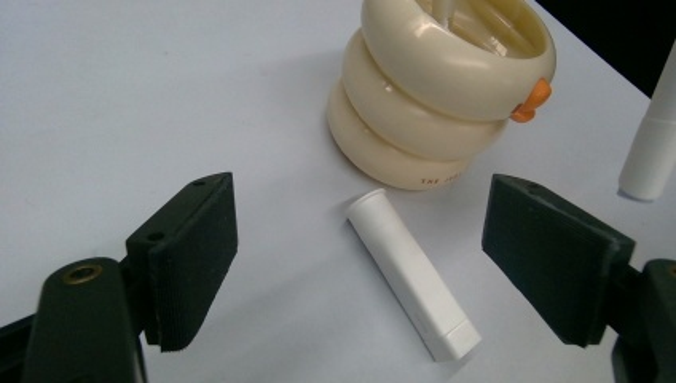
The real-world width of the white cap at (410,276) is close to 23 mm.
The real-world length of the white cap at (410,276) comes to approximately 87 mm.
